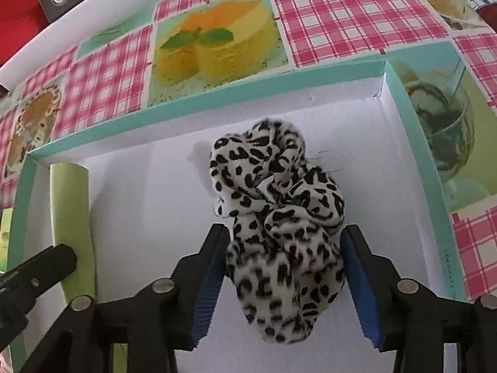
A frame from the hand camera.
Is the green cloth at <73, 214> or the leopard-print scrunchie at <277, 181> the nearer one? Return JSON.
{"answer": "leopard-print scrunchie"}

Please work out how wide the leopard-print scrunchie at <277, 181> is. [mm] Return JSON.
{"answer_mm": 46}

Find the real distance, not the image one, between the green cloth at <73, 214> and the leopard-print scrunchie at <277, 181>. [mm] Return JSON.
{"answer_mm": 135}

